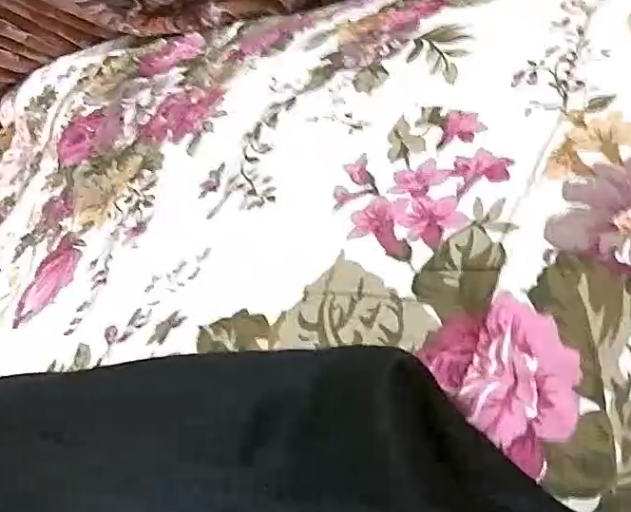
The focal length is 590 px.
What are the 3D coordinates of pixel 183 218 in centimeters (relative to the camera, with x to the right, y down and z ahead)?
(-5.6, -1.7, 24.6)

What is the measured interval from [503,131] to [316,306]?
0.087 m

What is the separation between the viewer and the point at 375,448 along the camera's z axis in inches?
4.18

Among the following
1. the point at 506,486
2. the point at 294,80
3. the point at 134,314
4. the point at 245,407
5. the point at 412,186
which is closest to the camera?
the point at 506,486

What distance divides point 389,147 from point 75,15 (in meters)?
0.375

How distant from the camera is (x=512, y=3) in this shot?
0.243 meters

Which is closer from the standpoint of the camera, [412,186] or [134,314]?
[412,186]

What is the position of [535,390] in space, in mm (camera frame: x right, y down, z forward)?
(50, 29, 124)

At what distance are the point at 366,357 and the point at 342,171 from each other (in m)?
0.100

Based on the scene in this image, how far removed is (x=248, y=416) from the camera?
0.399 ft

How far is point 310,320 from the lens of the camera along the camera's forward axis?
0.169 m

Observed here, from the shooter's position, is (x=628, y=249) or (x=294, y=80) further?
(x=294, y=80)

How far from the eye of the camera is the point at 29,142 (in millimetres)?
471

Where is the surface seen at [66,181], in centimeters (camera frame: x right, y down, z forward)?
(-16.5, -5.8, 36.8)

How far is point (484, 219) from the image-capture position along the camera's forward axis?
0.166m

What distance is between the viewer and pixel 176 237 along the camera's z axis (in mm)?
239

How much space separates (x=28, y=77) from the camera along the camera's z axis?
0.542 metres

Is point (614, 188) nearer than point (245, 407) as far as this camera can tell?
No

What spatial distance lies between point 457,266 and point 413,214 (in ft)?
0.089

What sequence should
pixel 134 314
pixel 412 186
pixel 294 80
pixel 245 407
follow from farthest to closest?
1. pixel 294 80
2. pixel 134 314
3. pixel 412 186
4. pixel 245 407

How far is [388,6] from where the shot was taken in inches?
11.77

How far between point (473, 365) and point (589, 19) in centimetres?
16.7

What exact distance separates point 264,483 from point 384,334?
0.187ft
